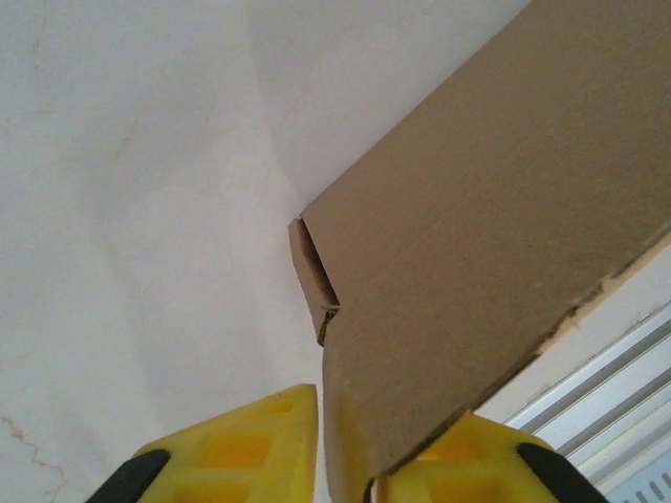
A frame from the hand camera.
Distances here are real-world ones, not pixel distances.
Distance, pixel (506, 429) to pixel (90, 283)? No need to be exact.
~27 centimeters
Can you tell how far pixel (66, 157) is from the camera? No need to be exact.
~25 centimeters
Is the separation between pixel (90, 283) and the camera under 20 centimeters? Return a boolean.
false
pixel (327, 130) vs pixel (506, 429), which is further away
pixel (327, 130)
